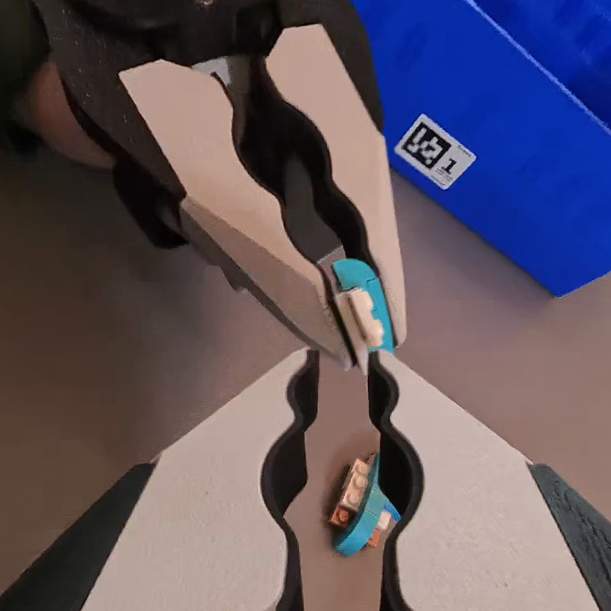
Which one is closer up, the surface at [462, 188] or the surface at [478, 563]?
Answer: the surface at [478, 563]
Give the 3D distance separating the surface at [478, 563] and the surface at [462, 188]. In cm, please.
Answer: 31.6 centimeters
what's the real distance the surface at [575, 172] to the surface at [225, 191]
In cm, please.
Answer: 23.1 centimeters
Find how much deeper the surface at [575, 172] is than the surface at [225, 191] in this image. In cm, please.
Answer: 15.1 centimeters
